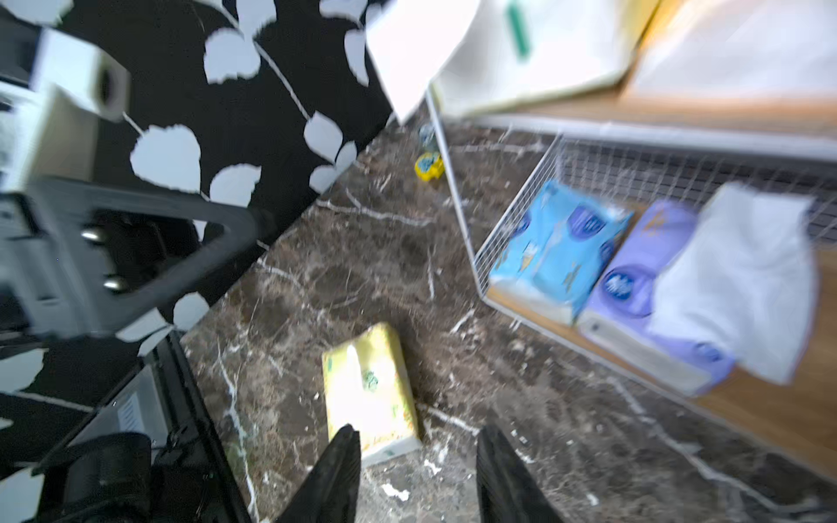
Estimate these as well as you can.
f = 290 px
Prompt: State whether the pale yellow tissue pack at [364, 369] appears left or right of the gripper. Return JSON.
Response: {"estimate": "left"}

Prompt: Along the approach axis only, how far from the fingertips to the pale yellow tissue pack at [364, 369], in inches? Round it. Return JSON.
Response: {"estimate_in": 7}

